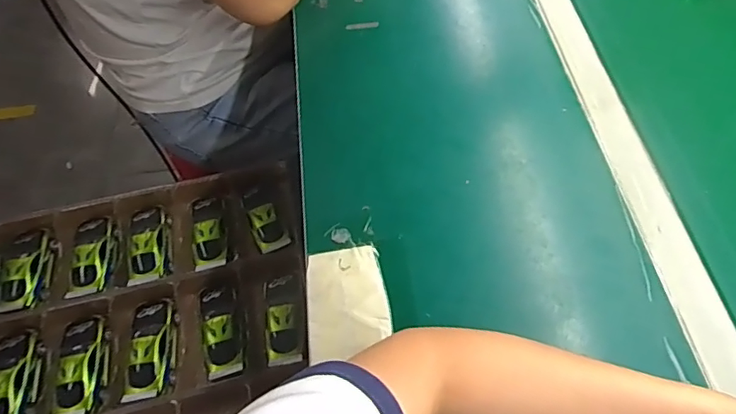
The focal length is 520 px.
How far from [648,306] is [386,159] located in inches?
10.67

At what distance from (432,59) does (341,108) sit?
0.12 meters

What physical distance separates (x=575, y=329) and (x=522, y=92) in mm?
261

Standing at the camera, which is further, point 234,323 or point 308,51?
point 234,323

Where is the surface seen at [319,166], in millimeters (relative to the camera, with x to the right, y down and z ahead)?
(-46, -40, 519)

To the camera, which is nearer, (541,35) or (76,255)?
(541,35)

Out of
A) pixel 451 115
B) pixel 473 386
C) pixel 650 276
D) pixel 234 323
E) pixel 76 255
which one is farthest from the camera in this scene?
pixel 76 255

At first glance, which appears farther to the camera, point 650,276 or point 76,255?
point 76,255

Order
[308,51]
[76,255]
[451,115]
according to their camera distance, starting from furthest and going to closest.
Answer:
[76,255] > [308,51] > [451,115]

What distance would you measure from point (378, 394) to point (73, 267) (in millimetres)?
622

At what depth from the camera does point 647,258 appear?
438mm

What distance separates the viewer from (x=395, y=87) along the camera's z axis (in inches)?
22.74

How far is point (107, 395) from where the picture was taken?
25.75 inches

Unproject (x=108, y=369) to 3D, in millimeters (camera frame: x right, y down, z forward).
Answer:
(-322, 202, 685)

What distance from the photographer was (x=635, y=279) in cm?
43.4

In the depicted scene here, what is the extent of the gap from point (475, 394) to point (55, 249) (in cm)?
68.5

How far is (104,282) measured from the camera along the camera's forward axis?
2.414 feet

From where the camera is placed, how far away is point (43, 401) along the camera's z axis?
67.1 centimetres

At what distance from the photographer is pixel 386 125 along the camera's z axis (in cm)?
55.1

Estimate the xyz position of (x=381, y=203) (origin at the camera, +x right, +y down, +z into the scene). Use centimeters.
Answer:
(1.4, -0.4, 49.5)

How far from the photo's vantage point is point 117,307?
71.0cm

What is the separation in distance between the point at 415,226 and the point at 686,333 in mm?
239

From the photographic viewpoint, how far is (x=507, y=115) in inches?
21.37
